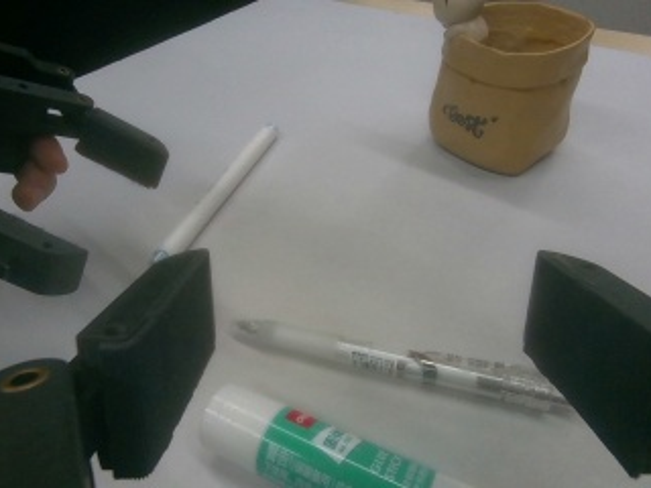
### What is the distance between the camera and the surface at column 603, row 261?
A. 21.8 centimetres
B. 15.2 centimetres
A.

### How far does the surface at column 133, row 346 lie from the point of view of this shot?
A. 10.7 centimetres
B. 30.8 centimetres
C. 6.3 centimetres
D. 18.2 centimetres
C.

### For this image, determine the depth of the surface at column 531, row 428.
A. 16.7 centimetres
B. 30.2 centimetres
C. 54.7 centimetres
A.

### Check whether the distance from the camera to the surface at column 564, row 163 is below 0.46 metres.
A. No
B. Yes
B.

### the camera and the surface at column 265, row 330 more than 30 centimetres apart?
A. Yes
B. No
B.

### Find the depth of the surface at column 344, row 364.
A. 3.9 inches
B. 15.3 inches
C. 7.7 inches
C.

